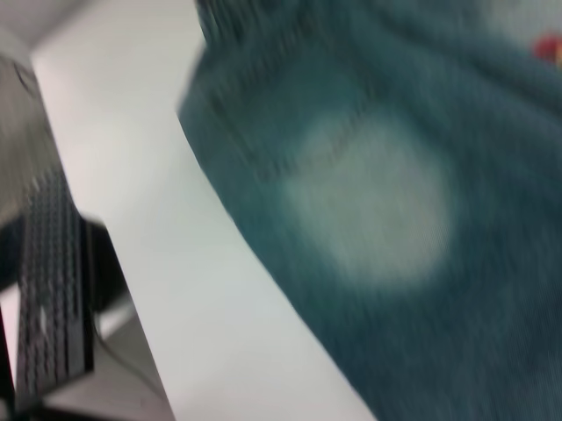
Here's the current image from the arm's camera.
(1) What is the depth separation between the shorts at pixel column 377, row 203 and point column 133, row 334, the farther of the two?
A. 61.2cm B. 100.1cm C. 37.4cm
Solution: C.
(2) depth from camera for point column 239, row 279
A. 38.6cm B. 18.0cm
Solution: A.
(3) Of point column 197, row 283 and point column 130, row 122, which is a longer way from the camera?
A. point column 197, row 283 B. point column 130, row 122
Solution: B.
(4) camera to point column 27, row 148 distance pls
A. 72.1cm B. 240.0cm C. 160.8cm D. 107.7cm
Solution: B.
